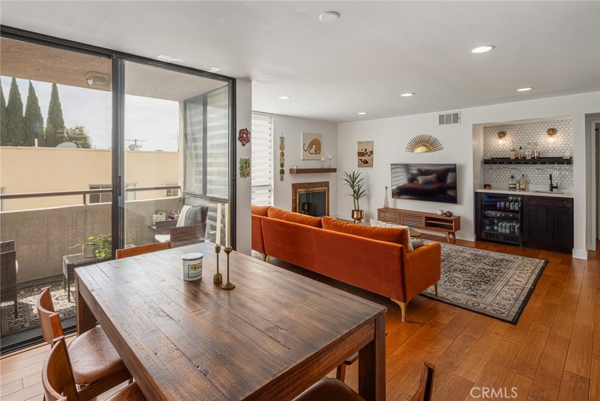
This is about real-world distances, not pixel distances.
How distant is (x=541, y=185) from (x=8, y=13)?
7.17 metres

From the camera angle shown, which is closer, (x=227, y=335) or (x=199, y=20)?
(x=227, y=335)

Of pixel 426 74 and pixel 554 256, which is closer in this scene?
pixel 426 74

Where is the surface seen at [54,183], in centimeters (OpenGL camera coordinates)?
(-215, 15, -275)

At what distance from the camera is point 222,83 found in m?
3.71

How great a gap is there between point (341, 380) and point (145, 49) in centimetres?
305

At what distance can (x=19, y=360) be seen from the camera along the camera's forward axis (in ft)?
7.68

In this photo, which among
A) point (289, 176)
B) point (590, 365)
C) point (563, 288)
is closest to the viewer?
point (590, 365)

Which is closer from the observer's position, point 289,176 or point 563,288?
point 563,288

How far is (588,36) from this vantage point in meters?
2.54

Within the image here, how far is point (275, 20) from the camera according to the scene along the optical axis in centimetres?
224

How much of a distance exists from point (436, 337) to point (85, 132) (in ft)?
11.5

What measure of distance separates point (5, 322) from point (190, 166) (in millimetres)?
2019

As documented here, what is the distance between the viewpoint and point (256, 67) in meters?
3.33

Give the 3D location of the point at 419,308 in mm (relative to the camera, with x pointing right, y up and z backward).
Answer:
(1218, -1093, -3189)

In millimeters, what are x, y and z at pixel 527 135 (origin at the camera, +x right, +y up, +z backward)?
(4086, 1176, -5645)

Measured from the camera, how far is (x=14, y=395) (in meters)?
1.96

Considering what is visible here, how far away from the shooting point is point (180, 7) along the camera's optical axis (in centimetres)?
207

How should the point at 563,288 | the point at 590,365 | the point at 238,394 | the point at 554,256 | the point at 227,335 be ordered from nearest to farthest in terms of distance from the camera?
the point at 238,394 → the point at 227,335 → the point at 590,365 → the point at 563,288 → the point at 554,256

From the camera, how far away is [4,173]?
2479mm

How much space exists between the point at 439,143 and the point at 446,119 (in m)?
0.45

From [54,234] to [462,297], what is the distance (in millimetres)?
4148

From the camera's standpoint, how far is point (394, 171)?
6738 millimetres
